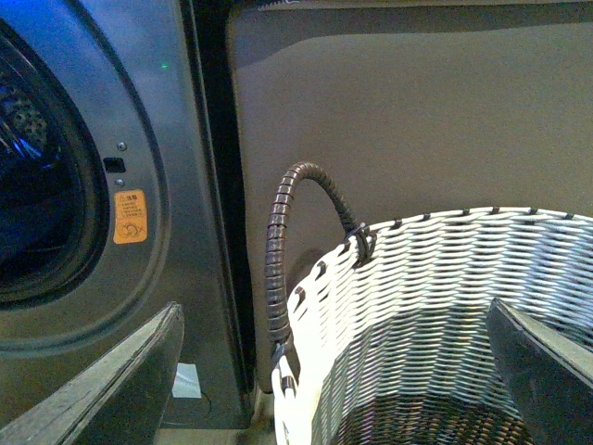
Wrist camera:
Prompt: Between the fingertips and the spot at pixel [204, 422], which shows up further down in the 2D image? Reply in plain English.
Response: The spot at pixel [204, 422] is further down in the 2D image.

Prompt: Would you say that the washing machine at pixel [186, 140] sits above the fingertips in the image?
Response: Yes.

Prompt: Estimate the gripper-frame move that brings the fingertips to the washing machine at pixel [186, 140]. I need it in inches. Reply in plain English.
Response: Using the gripper's own axes, the move from the fingertips to the washing machine at pixel [186, 140] is 4.4 inches to the left, 1.3 inches down and 10.3 inches forward.

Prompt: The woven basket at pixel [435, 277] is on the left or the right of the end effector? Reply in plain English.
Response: It's right for the woven basket at pixel [435, 277].

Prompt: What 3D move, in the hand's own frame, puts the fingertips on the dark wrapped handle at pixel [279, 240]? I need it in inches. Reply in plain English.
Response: You'd move 0.7 inches to the left, 1.5 inches down and 3.8 inches forward.

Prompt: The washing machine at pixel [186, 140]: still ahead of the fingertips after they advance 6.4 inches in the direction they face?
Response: Yes.

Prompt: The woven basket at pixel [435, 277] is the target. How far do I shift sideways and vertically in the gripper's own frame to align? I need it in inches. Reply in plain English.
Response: In the gripper frame, pointing the fingers straight at the woven basket at pixel [435, 277] calls for a shift of 5.4 inches to the right and 6.7 inches down.

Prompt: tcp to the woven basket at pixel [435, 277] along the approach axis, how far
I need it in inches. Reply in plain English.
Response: About 9.2 inches.

